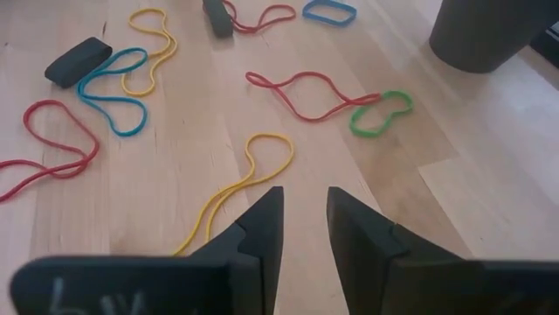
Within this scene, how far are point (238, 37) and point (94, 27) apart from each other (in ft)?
0.503

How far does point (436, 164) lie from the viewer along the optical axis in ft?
0.785

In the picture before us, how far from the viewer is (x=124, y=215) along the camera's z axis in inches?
7.64

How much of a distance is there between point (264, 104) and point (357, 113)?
3.43 inches

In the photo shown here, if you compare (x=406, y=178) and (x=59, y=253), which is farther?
(x=406, y=178)

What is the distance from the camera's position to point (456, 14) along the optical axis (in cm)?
28.0

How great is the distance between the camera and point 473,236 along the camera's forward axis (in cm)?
20.6

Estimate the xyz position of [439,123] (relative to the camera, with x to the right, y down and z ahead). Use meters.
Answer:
(0.151, -0.031, 0.265)

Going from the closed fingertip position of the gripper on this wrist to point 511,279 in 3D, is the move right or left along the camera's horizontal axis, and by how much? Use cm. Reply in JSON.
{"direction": "right", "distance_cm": 1.7}

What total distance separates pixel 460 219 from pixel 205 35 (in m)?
0.298

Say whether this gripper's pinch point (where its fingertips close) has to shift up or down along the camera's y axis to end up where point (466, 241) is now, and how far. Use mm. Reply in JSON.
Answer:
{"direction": "down", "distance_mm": 43}

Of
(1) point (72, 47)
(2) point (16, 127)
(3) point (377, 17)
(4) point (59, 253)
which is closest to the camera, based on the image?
(4) point (59, 253)

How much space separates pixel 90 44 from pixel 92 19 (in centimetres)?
6.9

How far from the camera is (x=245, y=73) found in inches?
11.00

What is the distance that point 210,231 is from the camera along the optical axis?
19.3 cm

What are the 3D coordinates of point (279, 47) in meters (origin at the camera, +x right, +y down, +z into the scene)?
(0.001, -0.118, 0.308)

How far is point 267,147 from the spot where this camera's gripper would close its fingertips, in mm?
130

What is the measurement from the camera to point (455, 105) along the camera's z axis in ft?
0.920

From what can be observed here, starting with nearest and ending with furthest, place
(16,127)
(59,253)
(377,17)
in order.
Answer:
(59,253)
(16,127)
(377,17)

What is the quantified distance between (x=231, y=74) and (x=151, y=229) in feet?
0.530

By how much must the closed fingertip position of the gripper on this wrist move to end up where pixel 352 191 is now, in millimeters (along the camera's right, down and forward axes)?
(46, 8, 110)

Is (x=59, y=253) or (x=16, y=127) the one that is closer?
(x=59, y=253)

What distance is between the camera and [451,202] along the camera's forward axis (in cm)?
22.0

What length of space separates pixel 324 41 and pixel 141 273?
0.328m

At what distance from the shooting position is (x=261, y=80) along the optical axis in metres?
0.278

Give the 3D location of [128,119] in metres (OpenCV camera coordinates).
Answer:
(-0.127, -0.032, 0.239)

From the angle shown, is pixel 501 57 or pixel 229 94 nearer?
pixel 229 94
